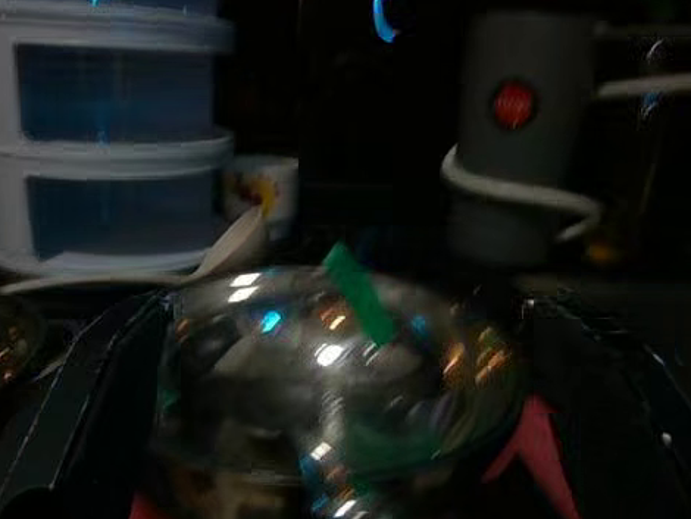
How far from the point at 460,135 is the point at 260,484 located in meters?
0.508

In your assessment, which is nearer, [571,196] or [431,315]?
[431,315]

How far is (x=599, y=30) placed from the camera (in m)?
0.559

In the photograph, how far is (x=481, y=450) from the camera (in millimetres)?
196

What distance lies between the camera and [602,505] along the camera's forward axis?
0.083 metres

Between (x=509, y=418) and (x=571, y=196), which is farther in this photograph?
(x=571, y=196)

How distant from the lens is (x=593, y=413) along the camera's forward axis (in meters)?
0.087

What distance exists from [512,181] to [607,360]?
0.521 meters

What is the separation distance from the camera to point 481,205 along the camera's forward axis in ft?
1.984

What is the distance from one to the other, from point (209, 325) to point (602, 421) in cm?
21.7

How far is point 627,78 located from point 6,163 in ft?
1.937

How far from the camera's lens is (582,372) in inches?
3.57

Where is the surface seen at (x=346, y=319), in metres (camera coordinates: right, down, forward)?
(0.000, 0.030, 0.298)

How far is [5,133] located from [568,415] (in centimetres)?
48.7

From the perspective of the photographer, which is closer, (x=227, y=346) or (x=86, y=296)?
(x=227, y=346)

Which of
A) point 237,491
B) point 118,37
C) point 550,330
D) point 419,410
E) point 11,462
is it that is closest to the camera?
point 11,462

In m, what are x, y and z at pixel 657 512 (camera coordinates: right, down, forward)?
(0.036, 0.030, 0.073)

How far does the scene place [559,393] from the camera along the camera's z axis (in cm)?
9.7

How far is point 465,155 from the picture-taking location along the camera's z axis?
24.12 inches

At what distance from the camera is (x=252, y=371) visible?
26.7 centimetres

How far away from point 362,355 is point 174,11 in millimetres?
328

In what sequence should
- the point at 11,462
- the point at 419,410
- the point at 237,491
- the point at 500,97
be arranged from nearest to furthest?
the point at 11,462, the point at 237,491, the point at 419,410, the point at 500,97

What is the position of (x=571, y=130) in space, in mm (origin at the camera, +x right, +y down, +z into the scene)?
(214, -124, 579)
